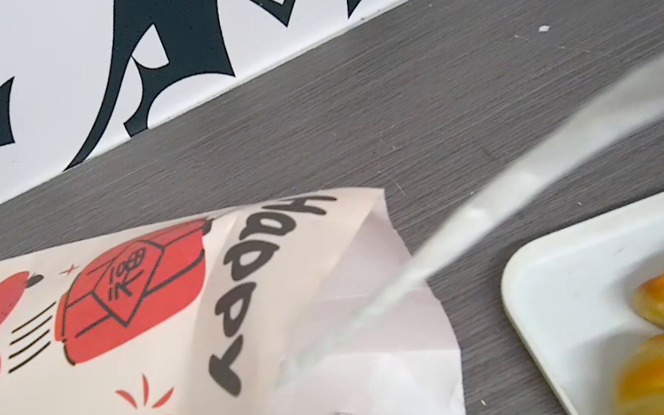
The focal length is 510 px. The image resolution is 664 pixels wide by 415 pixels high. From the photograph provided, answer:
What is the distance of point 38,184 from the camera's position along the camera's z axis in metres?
0.471

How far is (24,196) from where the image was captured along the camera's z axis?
0.428 meters

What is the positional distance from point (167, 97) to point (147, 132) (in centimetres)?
4.8

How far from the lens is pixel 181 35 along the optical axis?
1.517 ft

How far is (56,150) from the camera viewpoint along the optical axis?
0.462 metres

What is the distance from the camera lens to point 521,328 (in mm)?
293

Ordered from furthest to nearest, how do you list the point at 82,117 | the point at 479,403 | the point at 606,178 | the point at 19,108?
1. the point at 82,117
2. the point at 19,108
3. the point at 606,178
4. the point at 479,403

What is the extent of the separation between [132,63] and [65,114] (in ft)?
0.257

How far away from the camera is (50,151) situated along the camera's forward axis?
45.9cm

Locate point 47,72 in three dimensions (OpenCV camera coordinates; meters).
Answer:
(-0.251, -0.113, 0.420)

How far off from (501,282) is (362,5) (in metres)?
0.323

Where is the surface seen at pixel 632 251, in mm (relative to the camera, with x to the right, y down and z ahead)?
(161, 26, 324)

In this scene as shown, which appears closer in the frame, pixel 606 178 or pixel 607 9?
pixel 606 178

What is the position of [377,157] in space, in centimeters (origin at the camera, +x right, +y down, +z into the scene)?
(2.9, -3.2, 40.0)

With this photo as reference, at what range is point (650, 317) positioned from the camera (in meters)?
0.291

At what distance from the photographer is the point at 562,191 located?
1.176ft

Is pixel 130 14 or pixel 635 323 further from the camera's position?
pixel 130 14

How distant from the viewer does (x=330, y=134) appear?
0.423 m

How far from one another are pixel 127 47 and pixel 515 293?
36.2 cm

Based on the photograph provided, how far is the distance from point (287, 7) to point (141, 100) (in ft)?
0.521

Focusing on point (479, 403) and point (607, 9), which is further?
point (607, 9)

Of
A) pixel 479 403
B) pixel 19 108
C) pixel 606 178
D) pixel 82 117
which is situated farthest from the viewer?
pixel 82 117

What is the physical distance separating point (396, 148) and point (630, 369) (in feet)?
0.663
